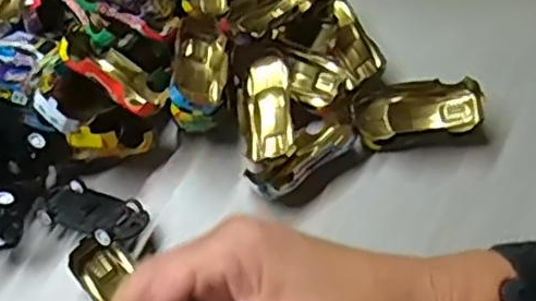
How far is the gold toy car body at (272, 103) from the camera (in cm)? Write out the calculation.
Endpoints: (263, 58), (270, 159)
Real span ≈ 5.7 cm
Apparent span = √((270 − 263)² + (159 − 58)²) = 101 px
Focal length ≈ 700 px
Distance from the camera = focal length × real span / apparent span = 700 × 5.7 / 101 = 39.5 cm
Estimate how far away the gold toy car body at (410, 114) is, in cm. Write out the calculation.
Endpoints: (354, 123), (483, 97)
Real span ≈ 7.1 cm
Apparent span = √((483 − 354)² + (123 − 97)²) = 132 px
Distance from the camera = focal length × real span / apparent span = 700 × 7.1 / 132 = 37.7 cm
